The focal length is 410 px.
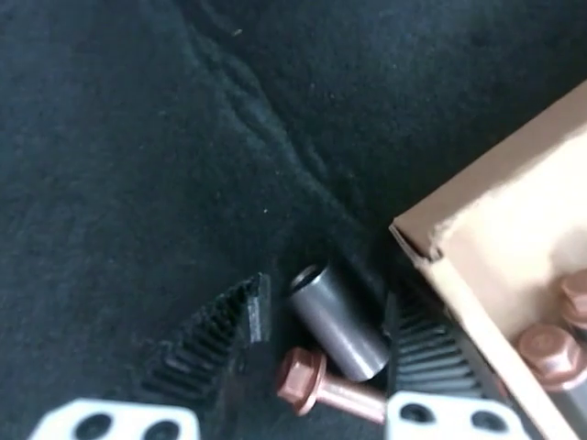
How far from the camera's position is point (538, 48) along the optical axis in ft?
0.438

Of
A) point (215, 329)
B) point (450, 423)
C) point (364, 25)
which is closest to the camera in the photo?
point (450, 423)

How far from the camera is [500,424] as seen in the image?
76 millimetres

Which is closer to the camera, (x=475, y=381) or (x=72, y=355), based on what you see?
(x=475, y=381)

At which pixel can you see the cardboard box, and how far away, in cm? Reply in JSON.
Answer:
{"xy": [495, 247], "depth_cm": 14.0}

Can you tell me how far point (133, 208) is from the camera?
0.462ft

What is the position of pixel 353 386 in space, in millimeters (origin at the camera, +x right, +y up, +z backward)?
(17, -57, -142)

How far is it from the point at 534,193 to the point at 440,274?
5.4cm

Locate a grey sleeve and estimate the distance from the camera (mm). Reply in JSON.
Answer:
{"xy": [337, 323], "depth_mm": 134}

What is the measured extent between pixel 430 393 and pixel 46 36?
15.0cm

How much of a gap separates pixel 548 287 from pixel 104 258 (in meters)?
0.154

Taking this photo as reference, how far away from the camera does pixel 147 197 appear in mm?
140

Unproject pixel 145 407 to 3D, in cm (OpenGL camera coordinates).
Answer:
(-2.8, -3.4, -7.5)

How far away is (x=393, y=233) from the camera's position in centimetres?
14.0

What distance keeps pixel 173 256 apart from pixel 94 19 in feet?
0.262

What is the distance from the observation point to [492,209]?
0.449 ft

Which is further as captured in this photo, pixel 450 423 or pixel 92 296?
pixel 92 296

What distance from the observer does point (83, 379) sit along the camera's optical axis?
15.1 centimetres

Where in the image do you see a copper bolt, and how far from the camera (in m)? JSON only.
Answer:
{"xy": [316, 385], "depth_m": 0.139}

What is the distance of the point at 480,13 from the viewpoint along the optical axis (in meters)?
0.132
